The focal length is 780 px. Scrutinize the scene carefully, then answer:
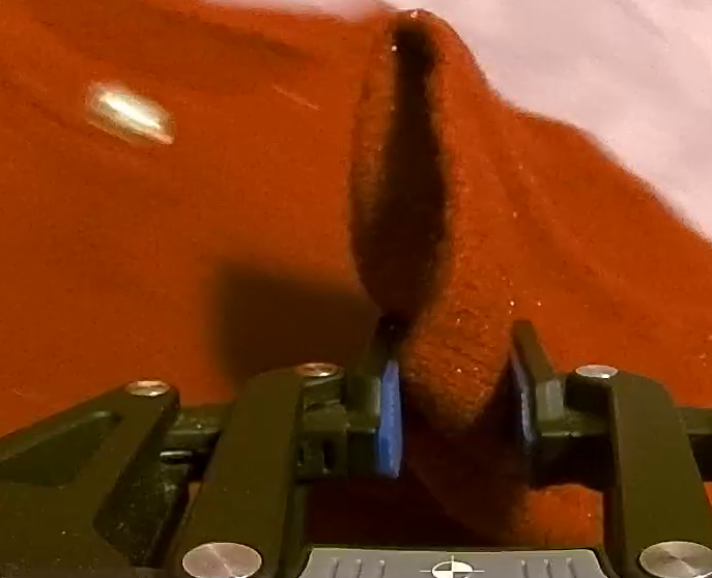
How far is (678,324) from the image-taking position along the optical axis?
26.4cm

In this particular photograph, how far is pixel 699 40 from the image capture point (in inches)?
19.85

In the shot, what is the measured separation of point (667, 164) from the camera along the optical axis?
382 millimetres

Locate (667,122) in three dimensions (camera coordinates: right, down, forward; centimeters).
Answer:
(17.7, -9.2, 40.8)

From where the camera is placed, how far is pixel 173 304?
0.192 m

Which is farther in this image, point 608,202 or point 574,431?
point 608,202

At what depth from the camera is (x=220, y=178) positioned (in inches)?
8.63

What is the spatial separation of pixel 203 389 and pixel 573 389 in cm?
10.2

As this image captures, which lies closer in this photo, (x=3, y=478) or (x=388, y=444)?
(x=3, y=478)

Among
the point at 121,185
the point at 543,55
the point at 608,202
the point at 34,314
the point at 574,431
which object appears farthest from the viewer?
the point at 543,55

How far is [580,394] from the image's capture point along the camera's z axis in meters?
0.108

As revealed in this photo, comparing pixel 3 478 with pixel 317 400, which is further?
pixel 317 400

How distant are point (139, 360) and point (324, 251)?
0.068 metres

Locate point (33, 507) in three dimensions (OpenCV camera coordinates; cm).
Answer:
(-3.3, 2.3, 7.3)

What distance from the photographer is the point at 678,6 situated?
0.526 meters

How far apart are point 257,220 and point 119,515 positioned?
148mm

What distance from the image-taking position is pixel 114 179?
0.201 m

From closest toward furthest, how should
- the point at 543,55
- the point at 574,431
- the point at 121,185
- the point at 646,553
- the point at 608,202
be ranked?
the point at 646,553 → the point at 574,431 → the point at 121,185 → the point at 608,202 → the point at 543,55

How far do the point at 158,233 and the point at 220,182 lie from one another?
0.092ft

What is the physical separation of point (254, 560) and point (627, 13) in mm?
486

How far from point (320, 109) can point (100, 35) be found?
0.255ft

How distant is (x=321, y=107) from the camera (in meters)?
0.254

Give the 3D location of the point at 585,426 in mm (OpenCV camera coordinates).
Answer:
(31, 20, 104)
